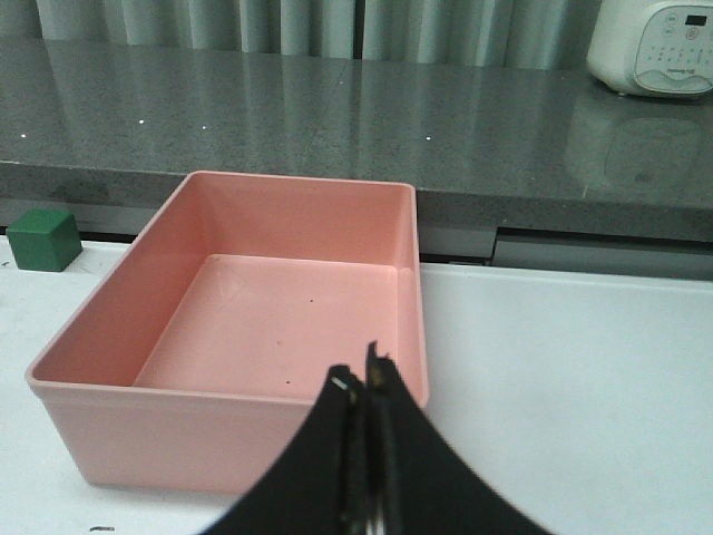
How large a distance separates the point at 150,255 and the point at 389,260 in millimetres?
259

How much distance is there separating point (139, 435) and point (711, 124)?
878mm

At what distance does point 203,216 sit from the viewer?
0.60 meters

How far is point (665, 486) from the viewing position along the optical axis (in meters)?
0.40

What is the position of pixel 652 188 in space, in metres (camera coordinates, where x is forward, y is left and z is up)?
(0.618, -0.334, 0.073)

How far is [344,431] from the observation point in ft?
0.28

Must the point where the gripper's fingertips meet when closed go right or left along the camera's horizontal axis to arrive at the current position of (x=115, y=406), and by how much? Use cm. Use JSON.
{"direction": "left", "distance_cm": 14.4}

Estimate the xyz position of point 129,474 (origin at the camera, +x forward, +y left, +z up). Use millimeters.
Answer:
(369, 149, -146)

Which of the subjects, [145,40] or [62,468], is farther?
[145,40]

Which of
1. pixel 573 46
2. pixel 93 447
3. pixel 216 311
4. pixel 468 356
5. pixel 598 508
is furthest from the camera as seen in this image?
pixel 573 46

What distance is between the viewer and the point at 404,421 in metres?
0.09

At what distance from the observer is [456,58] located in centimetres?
115.7

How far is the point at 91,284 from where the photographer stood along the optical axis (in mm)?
580

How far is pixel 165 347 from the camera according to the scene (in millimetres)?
495

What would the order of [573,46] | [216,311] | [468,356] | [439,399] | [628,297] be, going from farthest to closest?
[573,46] → [628,297] → [216,311] → [468,356] → [439,399]

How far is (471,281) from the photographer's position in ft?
2.00

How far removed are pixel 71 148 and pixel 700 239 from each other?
2.336ft

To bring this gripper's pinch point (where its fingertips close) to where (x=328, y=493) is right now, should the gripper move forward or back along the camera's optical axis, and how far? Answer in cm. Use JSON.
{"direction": "back", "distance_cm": 4.7}

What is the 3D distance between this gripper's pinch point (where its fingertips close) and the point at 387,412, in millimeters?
27

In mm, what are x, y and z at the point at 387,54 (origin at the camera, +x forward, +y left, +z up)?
(1149, -71, 418)

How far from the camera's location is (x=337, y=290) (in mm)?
580

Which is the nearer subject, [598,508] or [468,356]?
[598,508]

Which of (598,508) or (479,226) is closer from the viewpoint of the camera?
(598,508)

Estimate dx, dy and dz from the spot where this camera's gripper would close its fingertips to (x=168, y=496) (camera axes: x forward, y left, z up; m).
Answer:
(0.259, 0.128, -0.132)

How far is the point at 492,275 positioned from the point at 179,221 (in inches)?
13.50

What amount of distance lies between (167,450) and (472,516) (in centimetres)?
32.9

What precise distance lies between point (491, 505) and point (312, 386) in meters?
0.41
